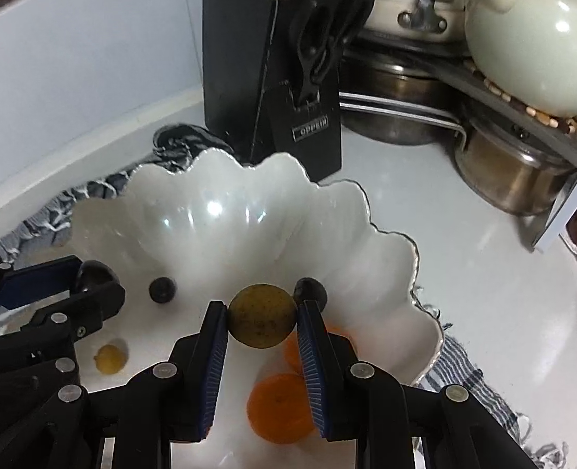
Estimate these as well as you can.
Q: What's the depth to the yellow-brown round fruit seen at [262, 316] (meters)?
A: That's 0.115 meters.
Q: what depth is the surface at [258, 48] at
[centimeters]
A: 20.0 centimeters or so.
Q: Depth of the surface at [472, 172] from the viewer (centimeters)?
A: 31.9 centimeters, roughly.
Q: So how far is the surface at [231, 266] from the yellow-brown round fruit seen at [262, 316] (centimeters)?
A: That's roughly 15.0 centimeters.
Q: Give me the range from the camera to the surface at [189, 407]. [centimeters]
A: About 6.5 centimeters.
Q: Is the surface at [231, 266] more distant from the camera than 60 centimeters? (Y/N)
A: N.
